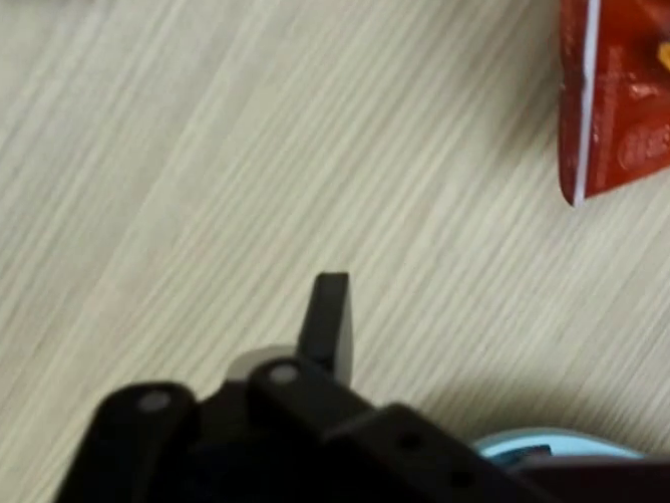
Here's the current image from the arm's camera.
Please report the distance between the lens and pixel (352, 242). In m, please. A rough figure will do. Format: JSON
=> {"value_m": 0.28}
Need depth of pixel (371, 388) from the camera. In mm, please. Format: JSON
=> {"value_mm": 299}
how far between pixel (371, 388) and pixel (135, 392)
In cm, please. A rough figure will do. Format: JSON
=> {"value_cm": 19}
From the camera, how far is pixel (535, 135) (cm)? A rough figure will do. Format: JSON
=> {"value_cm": 28}
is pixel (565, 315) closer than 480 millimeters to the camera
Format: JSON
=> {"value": true}
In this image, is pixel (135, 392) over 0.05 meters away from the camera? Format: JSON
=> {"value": true}
